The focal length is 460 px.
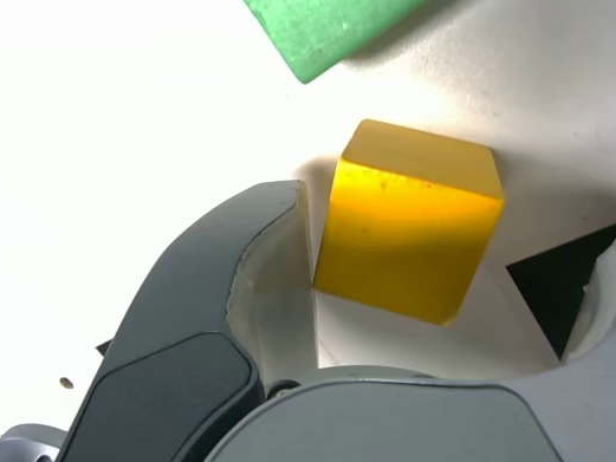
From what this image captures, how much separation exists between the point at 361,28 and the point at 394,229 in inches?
1.86

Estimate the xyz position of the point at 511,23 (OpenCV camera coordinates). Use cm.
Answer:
(5.5, -5.6, 12.4)

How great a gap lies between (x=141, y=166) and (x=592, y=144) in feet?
0.496

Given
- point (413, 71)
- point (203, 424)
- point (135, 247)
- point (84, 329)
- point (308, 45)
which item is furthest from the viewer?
point (84, 329)

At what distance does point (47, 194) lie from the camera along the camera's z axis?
19.1 centimetres

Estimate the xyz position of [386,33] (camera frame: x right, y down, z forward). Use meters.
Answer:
(0.022, -0.057, 0.133)

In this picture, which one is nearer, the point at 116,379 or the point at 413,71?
the point at 116,379

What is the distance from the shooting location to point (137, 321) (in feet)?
0.260

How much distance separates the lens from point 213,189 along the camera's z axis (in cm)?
17.1

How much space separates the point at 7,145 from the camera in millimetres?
184

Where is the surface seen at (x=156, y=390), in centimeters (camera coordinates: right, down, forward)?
(-2.2, 2.3, 6.7)

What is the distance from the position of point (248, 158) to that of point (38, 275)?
0.129m

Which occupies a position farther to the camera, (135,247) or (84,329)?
(84,329)

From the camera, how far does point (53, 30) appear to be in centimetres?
15.5

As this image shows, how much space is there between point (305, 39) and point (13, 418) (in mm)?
305

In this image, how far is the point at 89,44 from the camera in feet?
0.508

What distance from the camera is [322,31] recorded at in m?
0.099

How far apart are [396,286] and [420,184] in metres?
0.028

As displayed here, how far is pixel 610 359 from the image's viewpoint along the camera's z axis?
6.2 centimetres

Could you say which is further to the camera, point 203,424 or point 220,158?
point 220,158

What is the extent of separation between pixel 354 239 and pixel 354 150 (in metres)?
0.023

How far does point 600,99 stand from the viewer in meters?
0.128

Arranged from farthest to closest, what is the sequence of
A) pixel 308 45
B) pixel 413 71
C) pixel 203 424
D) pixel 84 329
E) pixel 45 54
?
pixel 84 329 → pixel 45 54 → pixel 413 71 → pixel 308 45 → pixel 203 424
